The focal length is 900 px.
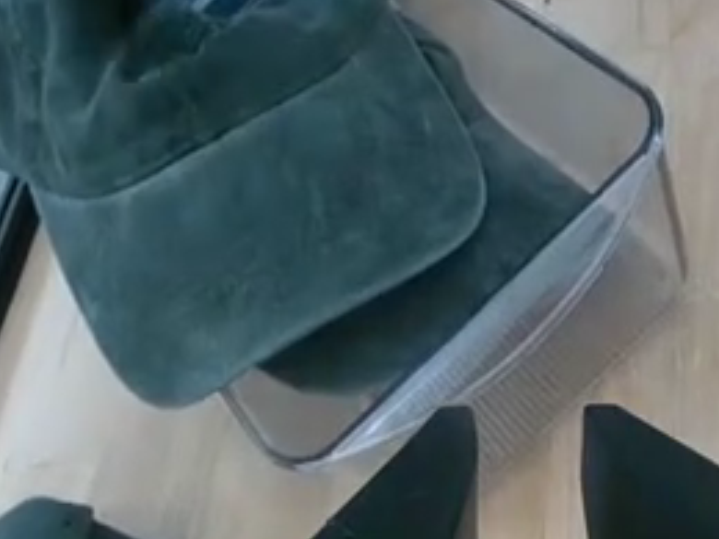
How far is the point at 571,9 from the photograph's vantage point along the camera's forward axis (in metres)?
0.427

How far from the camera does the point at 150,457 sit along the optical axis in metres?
0.433

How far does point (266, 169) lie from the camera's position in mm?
275

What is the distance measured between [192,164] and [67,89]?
0.045m

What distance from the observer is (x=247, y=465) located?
0.399 metres

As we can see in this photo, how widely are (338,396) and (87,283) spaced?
0.085m

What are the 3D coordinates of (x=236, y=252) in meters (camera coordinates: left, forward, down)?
(0.036, 0.274, -0.005)

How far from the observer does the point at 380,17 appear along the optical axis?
0.911 feet

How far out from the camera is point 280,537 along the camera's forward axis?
370 millimetres

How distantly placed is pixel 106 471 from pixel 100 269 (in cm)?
19.6

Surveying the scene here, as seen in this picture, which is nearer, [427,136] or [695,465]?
[695,465]

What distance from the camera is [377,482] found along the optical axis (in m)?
0.084

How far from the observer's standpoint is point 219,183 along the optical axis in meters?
0.276

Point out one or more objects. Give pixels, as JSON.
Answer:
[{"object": "bin", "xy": [607, 189]}]

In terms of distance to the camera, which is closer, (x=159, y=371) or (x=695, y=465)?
(x=695, y=465)

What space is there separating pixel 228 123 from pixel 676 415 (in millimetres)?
181

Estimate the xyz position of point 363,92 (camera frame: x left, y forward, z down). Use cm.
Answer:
(-0.2, 27.3, -5.3)

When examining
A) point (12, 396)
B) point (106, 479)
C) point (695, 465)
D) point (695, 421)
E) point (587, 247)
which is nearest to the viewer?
point (695, 465)
